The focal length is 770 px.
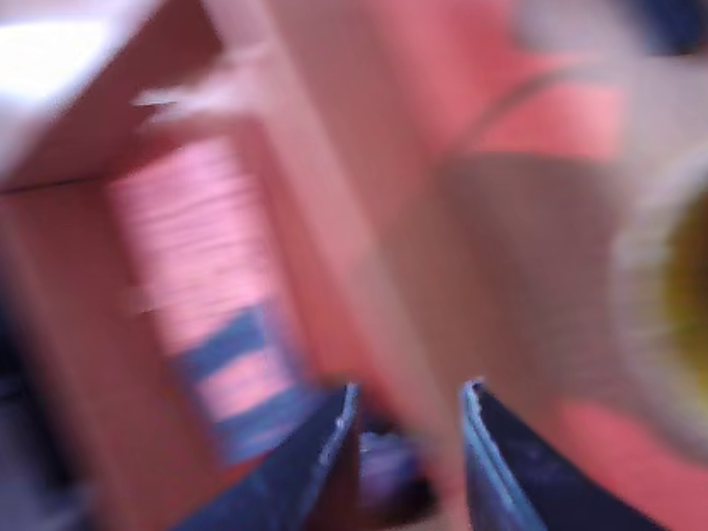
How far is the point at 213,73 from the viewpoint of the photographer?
1.085ft

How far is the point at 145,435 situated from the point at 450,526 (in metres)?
0.168

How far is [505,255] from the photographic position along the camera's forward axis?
0.263m

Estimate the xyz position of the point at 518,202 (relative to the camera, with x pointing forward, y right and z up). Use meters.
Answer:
(0.256, 0.055, 0.021)

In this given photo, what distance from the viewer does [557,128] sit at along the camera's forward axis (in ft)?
0.788

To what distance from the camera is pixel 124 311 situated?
0.383 metres

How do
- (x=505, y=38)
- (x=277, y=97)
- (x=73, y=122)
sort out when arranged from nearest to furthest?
1. (x=277, y=97)
2. (x=505, y=38)
3. (x=73, y=122)

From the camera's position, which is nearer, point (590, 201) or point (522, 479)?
point (522, 479)

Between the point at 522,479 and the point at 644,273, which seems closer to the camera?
the point at 522,479

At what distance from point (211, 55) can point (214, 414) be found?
0.578 feet

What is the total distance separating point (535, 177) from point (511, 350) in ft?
0.190

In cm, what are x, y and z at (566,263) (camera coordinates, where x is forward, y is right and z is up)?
(24.9, 7.0, 0.1)

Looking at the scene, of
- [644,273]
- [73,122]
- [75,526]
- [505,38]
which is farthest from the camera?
[75,526]

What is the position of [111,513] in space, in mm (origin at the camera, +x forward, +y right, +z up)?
(346, -106, -109)

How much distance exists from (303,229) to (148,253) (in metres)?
0.107

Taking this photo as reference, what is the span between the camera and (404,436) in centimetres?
29.2

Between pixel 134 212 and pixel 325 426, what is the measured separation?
30.1 centimetres

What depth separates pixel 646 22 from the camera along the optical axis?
207 mm

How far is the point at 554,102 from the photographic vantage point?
23.9 cm

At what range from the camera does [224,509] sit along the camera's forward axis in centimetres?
9.1

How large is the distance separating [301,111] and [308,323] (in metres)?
0.134

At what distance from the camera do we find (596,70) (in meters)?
0.228

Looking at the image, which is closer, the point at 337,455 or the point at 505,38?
the point at 337,455
